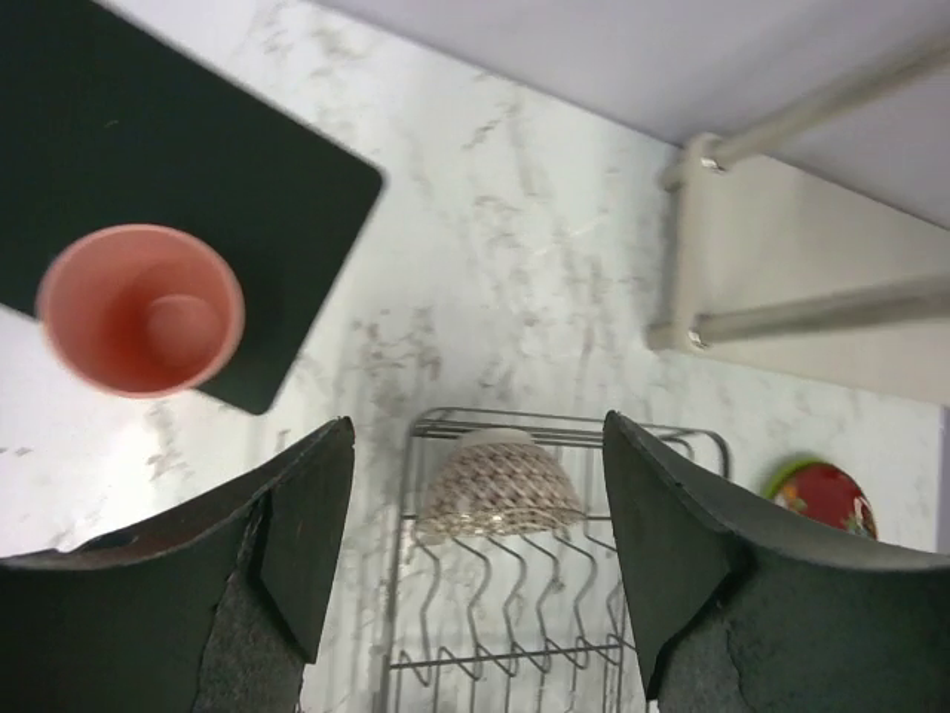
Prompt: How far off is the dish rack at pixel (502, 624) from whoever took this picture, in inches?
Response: Approx. 18.9 inches.

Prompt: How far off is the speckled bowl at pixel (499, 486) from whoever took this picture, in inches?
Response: Approx. 14.1 inches.

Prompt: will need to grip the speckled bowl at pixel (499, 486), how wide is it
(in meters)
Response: Approx. 0.090 meters.

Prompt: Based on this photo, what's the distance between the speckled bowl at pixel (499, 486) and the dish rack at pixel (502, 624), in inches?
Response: Approx. 7.4 inches.

